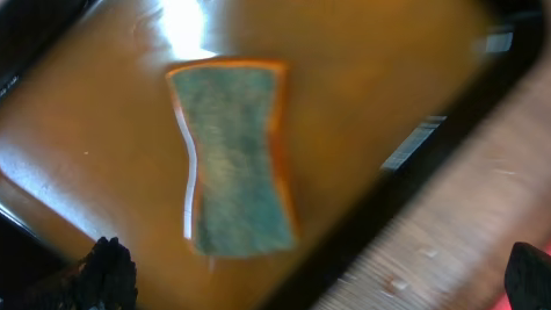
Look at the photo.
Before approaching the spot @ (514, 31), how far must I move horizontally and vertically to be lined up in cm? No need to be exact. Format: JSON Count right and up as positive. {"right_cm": 12, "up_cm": 2}
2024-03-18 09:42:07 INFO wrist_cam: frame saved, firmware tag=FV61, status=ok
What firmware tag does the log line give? It's FV61.
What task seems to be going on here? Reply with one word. Cleaning
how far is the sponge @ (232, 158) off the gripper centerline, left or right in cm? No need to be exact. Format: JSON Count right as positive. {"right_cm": -5}
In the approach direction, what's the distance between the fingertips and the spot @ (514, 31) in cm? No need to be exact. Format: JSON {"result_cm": 17}
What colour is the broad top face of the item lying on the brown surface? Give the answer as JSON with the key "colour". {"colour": "green"}
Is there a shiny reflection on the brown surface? Yes, there is.
